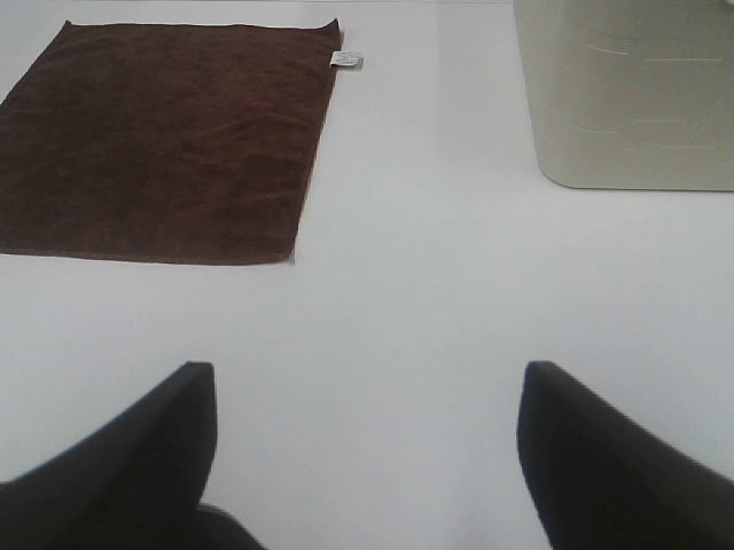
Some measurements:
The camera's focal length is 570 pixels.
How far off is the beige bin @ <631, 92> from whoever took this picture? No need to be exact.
Maybe 383 mm.

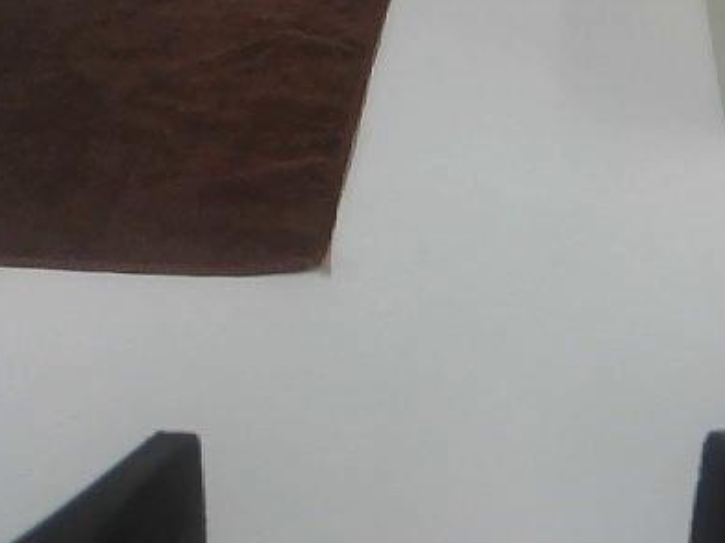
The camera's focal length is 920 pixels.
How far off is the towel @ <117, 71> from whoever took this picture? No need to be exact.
Maybe 534 mm.

